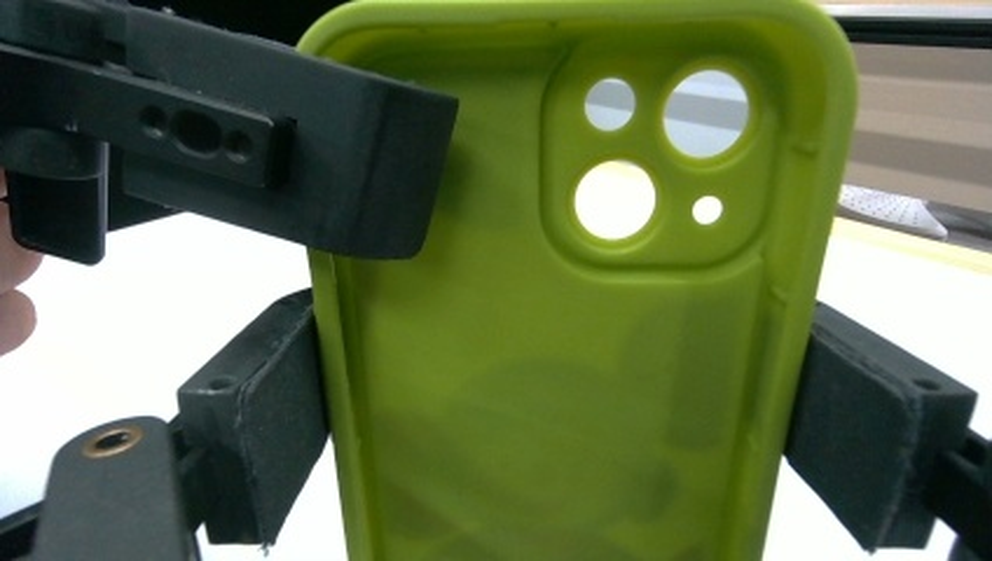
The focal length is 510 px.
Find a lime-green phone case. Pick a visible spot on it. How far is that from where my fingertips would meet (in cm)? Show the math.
Where the fingertips would meet: pixel (534, 318), depth: about 11.2 cm
Lime-green phone case: pixel (562, 361), depth: about 8.4 cm
Ahead = object depth - fingertip depth = 8.4 - 11.2 = -2.8 cm
Right of the fingertips: about 0.2 cm
Down from the fingertips: about 0.5 cm
Distance = sqrt(ahead^2 + right^2 + down^2) = sqrt((-2.8)^2 + 0.2^2 + 0.5^2) = 2.9 cm
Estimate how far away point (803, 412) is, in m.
0.078
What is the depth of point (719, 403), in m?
0.084
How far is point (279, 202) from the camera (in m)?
0.068
